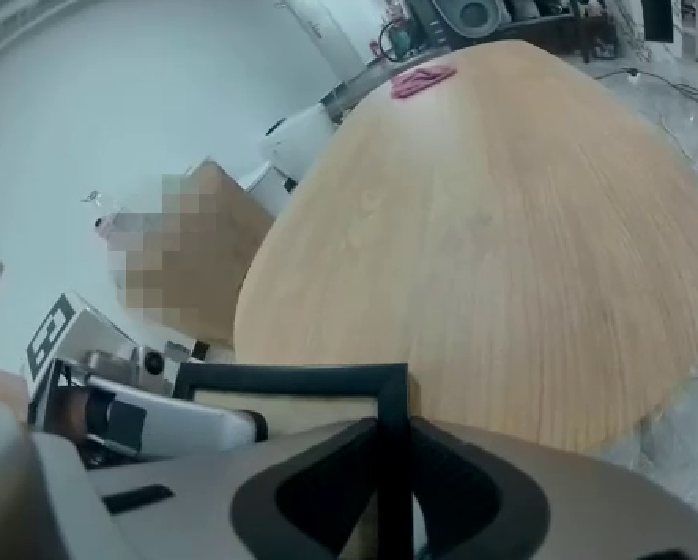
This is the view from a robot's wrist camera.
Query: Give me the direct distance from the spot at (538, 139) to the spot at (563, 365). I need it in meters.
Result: around 0.196 m
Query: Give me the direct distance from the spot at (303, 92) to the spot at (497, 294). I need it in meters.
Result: around 3.107 m
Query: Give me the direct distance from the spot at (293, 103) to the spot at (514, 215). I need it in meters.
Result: around 2.835 m
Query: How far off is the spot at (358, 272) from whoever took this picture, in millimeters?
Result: around 192 mm
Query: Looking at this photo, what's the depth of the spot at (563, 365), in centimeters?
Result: around 7.3 cm
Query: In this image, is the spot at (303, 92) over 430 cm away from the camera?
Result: no
